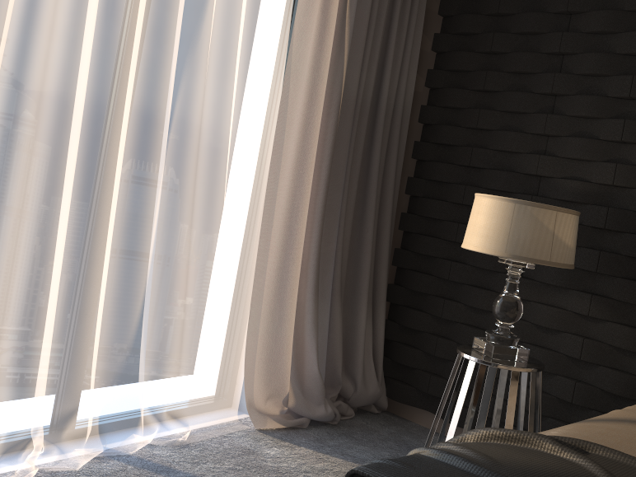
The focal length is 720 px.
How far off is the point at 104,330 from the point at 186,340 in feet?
1.29

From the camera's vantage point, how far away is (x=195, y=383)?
10.6 ft

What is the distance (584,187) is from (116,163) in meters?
1.97

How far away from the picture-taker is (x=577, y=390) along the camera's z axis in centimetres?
311

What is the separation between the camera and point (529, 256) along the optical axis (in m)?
2.64

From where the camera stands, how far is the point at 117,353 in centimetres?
287

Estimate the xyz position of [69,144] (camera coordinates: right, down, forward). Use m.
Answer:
(-0.79, -0.31, 2.50)

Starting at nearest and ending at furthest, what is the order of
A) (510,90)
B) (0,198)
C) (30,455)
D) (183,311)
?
(0,198) → (30,455) → (183,311) → (510,90)

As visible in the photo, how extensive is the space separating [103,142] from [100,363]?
838 millimetres

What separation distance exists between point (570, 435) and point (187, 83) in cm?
190

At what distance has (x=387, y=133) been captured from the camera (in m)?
3.86

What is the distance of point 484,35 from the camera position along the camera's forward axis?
365cm

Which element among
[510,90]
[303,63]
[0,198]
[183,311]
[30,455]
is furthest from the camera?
[510,90]

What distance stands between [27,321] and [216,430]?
1.10 meters

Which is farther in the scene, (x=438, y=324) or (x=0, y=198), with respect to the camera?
(x=438, y=324)

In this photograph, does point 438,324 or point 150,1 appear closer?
point 150,1

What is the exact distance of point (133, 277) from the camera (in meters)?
2.83

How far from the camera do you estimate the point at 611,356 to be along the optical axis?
3033mm

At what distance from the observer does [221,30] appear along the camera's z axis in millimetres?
2971

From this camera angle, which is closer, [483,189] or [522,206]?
[522,206]

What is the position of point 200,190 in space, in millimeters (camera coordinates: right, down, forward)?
(-468, -195, 3052)

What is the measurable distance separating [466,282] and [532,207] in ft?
3.40

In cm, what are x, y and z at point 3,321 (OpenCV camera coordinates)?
(-99, 26, 251)
